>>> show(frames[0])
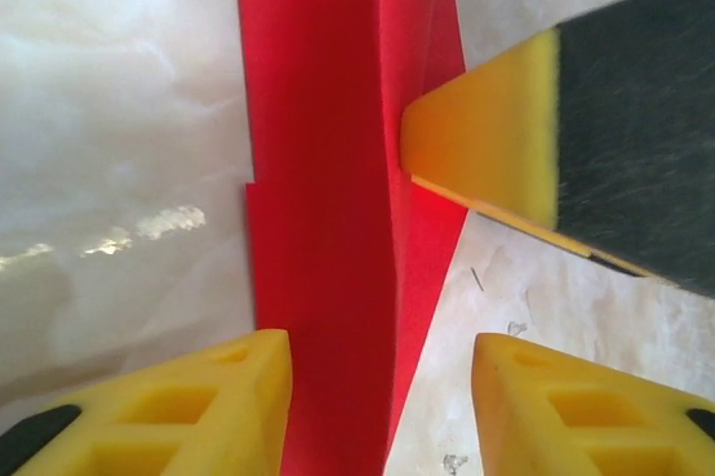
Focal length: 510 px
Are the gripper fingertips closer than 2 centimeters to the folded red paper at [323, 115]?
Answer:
no
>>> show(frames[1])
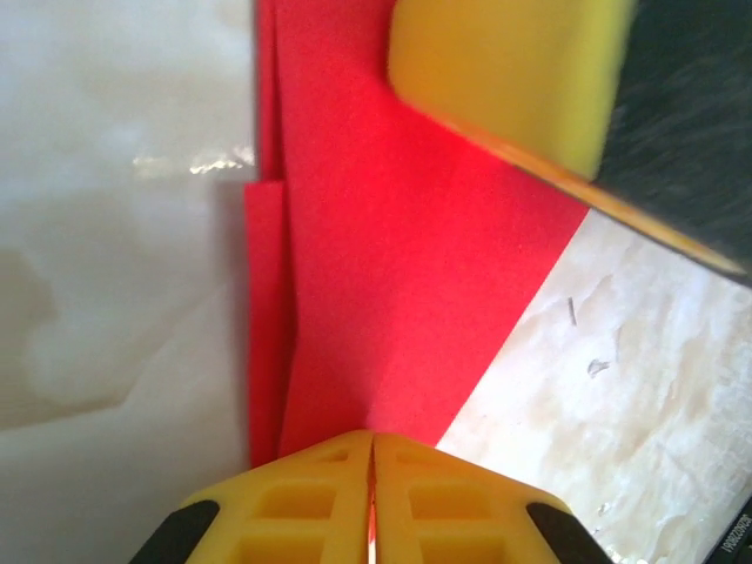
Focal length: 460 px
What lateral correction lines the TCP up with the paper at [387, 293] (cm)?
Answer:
Probably 0.3 centimeters right.
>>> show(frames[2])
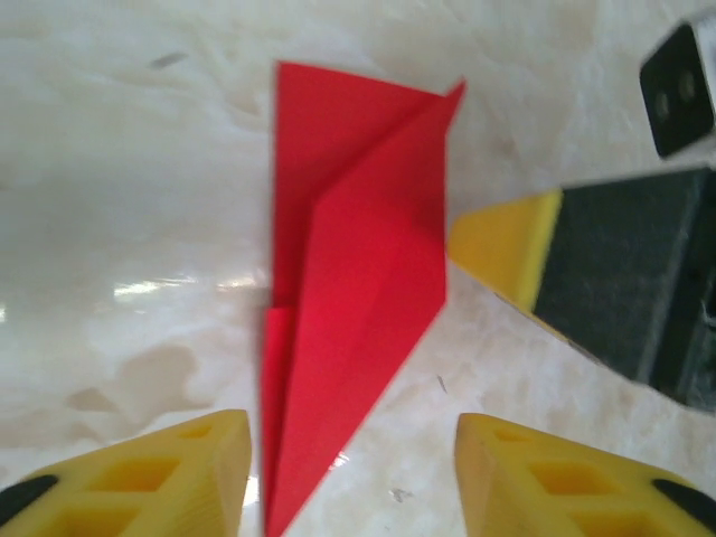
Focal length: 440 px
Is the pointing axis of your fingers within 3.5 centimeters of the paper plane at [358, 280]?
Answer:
yes
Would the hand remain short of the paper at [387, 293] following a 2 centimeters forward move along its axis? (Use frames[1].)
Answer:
no
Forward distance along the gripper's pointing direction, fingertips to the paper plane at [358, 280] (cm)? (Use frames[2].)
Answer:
10.1 centimeters forward.
